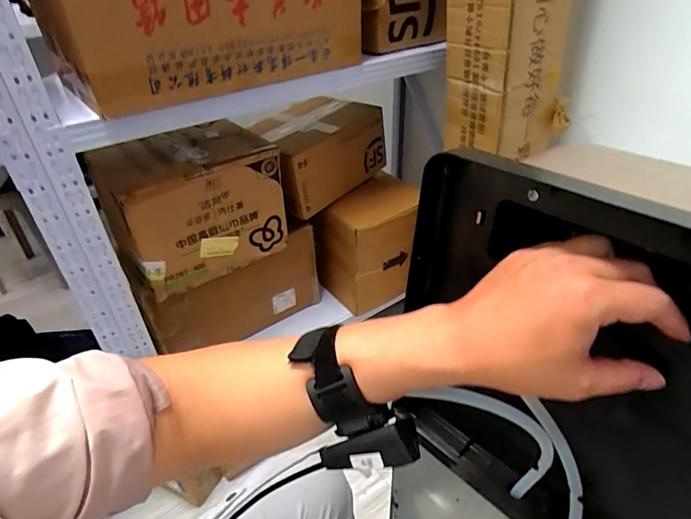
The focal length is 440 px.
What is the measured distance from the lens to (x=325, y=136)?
4.056 feet

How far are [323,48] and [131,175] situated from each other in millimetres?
557

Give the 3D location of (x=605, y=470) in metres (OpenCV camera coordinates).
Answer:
(0.213, 0.172, 0.358)

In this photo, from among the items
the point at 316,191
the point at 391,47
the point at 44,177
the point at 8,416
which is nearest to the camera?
the point at 8,416

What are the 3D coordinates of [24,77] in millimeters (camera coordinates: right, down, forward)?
(-525, -297, 714)

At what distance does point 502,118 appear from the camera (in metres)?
1.00

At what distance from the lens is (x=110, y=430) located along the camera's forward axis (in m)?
0.27

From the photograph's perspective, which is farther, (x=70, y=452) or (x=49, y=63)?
(x=49, y=63)

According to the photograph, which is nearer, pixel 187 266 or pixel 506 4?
pixel 506 4

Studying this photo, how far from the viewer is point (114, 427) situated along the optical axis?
0.28 meters

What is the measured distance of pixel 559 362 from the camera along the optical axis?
255 millimetres

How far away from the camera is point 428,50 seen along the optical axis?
3.786 feet

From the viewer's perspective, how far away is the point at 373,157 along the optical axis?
55.79 inches

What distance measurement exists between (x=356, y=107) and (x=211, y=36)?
63.9 cm

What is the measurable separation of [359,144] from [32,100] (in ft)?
2.52

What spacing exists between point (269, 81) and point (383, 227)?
1.823 ft

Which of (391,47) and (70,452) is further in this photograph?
(391,47)

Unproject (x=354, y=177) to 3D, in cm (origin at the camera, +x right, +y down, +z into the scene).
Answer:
(2.8, -24.8, 131.2)

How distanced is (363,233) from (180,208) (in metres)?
0.54

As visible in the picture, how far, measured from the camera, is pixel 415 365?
28.0cm

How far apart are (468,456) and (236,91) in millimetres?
793

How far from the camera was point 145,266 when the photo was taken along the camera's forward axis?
102.5 cm

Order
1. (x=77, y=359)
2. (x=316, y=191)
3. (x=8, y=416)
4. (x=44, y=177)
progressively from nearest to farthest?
(x=8, y=416), (x=77, y=359), (x=44, y=177), (x=316, y=191)
